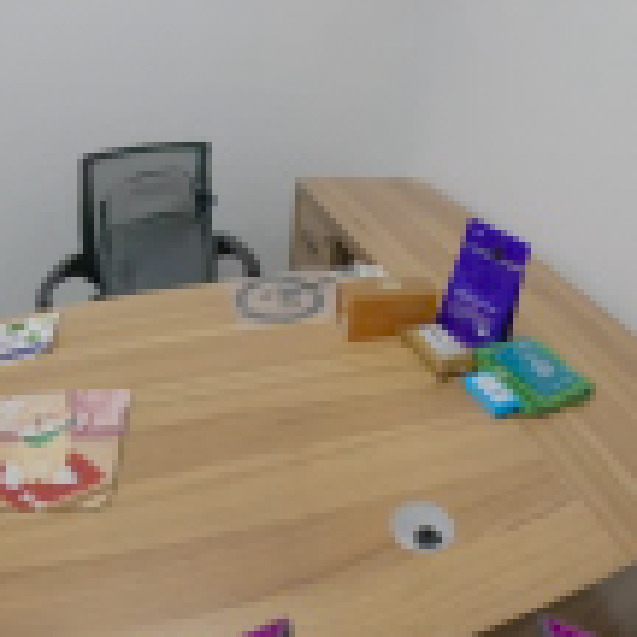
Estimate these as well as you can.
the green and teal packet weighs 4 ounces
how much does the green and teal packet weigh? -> the green and teal packet weighs 4 ounces.
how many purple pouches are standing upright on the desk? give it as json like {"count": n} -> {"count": 1}
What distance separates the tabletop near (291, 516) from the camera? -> 50.9 cm
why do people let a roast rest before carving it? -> resting helps the meat hold on to its juices when you cut it.
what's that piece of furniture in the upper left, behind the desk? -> an office chair
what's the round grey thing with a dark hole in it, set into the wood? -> a cable hole cover
